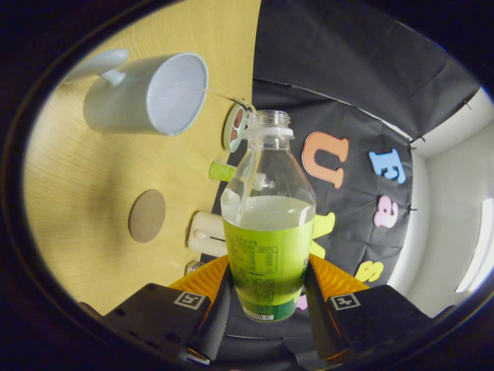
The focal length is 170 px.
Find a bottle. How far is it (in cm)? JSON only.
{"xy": [267, 209], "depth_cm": 8.8}
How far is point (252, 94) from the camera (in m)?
0.82
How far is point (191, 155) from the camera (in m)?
0.44
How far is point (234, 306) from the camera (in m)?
0.65
